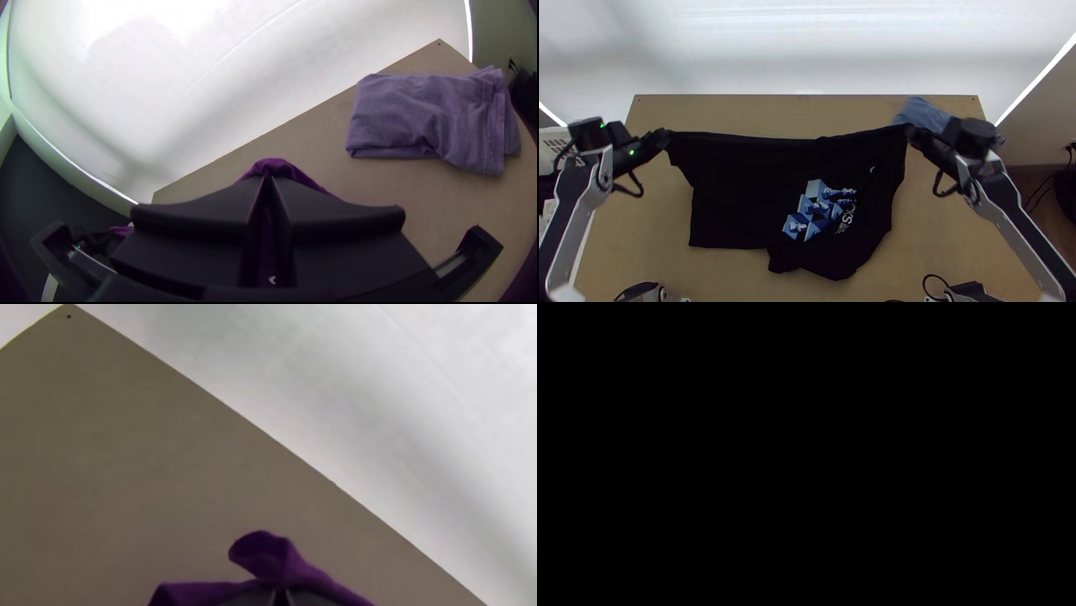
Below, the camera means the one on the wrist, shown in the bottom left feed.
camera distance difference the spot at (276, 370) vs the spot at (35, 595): 0.224 m
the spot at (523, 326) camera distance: 0.312 m
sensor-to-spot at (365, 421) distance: 0.454 m
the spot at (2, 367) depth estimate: 0.276 m
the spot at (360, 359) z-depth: 0.399 m
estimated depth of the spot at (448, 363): 0.374 m
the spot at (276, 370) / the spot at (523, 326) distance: 0.307 m
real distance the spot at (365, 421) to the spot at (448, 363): 0.135 m
